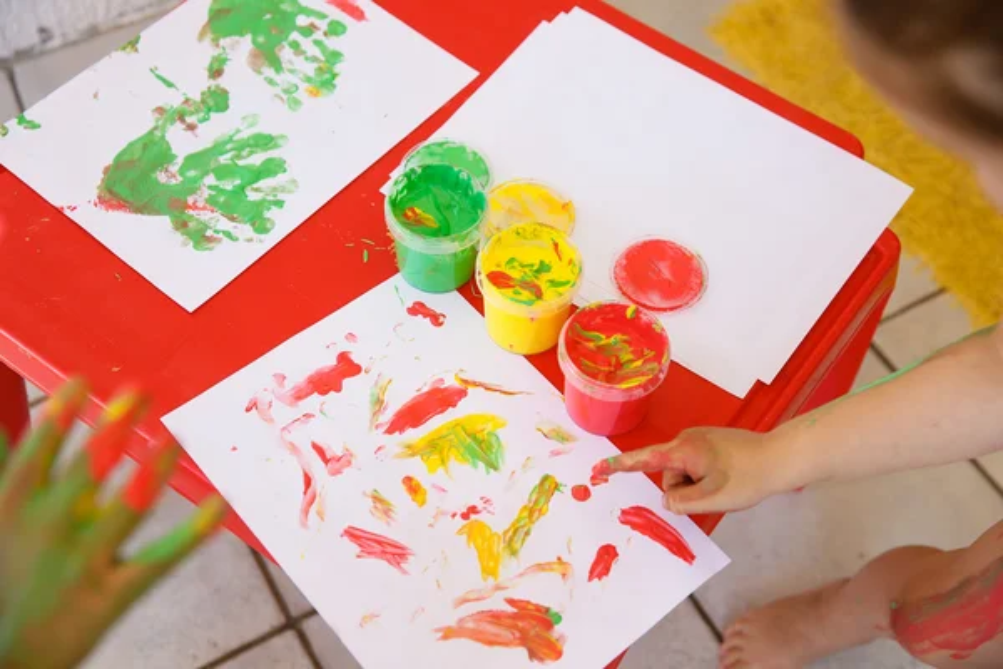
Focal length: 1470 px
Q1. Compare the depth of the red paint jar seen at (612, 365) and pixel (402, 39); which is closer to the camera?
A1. The red paint jar seen at (612, 365).

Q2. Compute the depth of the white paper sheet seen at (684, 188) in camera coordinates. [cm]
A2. 104.4 cm.

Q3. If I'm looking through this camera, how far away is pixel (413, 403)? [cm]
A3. 95.4 cm.

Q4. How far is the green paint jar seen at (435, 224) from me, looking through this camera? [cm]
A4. 98.0 cm.

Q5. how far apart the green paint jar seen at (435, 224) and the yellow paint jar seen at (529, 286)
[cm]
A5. 8.2 cm.

